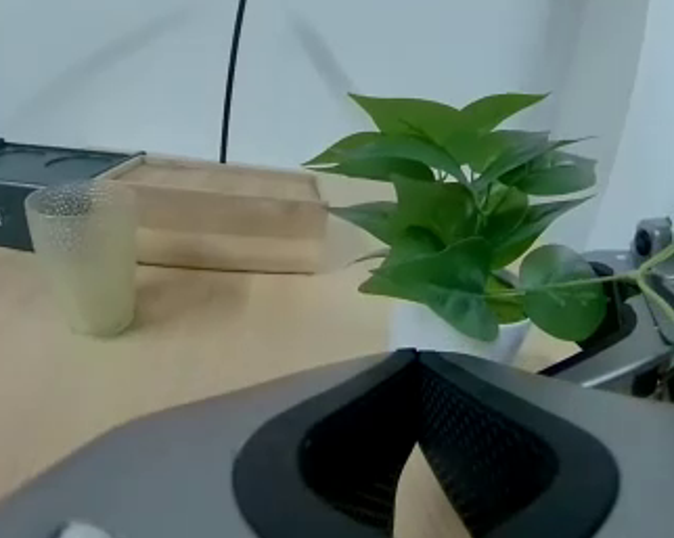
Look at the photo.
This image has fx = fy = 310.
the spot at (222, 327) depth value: 25.3 centimeters
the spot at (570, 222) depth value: 74.7 centimeters
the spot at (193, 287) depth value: 29.0 centimeters
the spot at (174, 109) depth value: 65.0 centimeters
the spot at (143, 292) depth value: 27.2 centimeters
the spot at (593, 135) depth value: 63.4 centimeters
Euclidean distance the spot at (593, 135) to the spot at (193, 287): 97.5 centimeters
